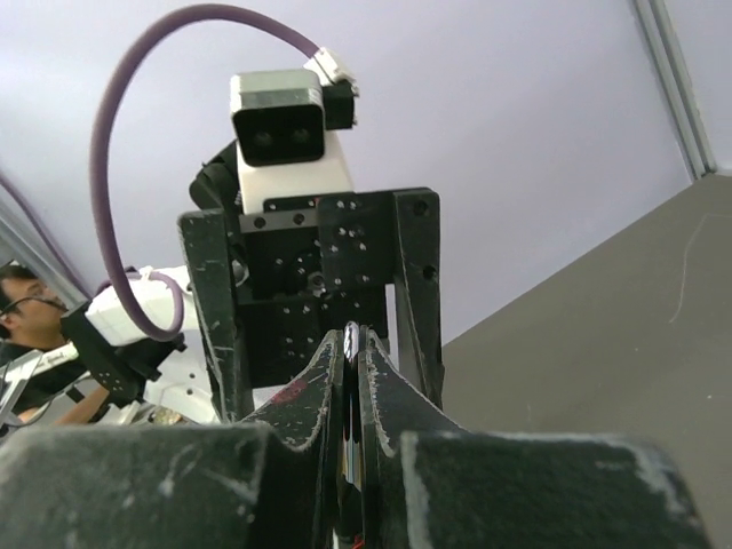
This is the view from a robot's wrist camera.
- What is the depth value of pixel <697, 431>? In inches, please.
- Roughly 17.4 inches.
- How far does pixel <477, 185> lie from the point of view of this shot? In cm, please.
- Roughly 76.6 centimetres.
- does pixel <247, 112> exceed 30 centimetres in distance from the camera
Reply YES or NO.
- NO.
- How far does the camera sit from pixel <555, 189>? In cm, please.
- Roughly 78.7 centimetres.
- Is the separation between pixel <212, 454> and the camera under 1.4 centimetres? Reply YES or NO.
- NO.
